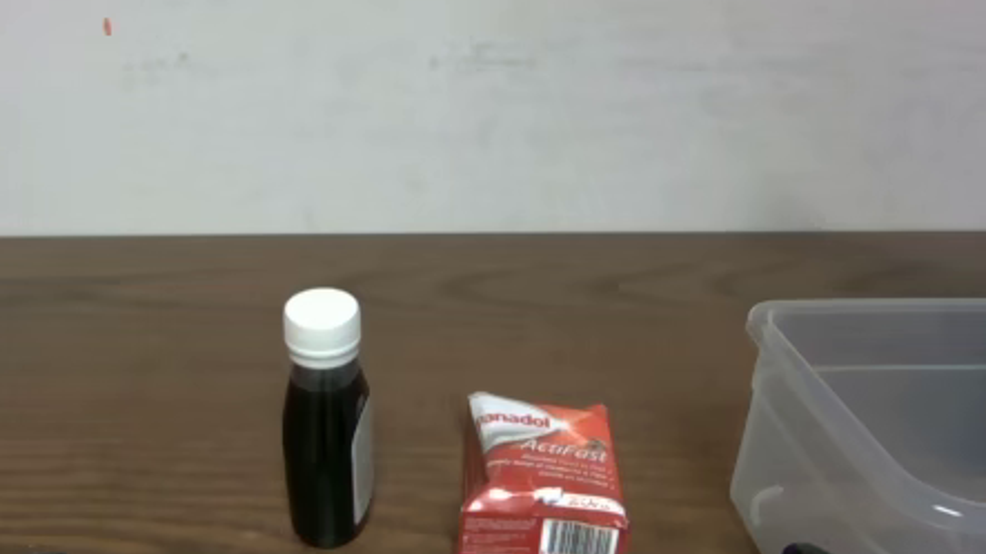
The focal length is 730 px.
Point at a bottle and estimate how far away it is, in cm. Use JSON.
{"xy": [328, 394], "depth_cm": 28.3}
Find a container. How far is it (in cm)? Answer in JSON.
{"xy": [975, 548], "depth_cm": 21.1}
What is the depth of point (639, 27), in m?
0.53
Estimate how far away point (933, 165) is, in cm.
59.7
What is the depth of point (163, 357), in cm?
45.7
